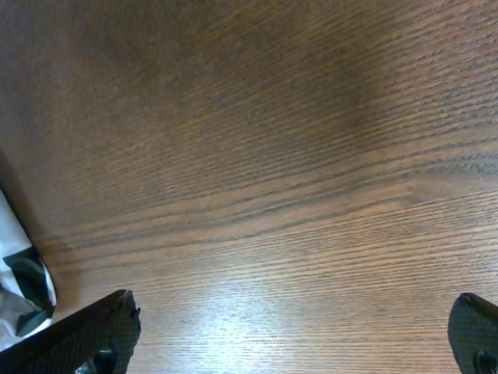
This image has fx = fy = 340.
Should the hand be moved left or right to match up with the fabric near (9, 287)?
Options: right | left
left
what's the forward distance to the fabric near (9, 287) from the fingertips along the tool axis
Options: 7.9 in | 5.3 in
5.3 in
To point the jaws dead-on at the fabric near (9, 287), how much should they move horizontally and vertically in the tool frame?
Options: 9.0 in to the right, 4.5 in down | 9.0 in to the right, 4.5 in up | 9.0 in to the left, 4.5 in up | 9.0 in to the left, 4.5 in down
9.0 in to the left, 4.5 in down
